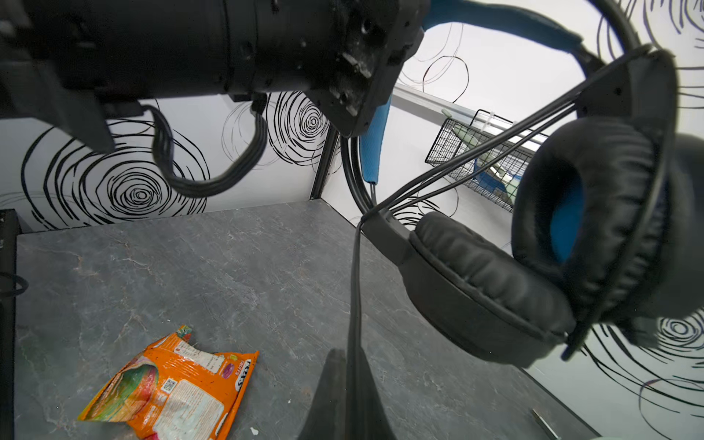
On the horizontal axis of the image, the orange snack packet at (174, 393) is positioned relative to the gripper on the left.
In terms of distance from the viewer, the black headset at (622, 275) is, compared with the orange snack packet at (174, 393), closer.
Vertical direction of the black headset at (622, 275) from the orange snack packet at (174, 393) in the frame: up
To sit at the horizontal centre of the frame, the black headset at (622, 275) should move left.
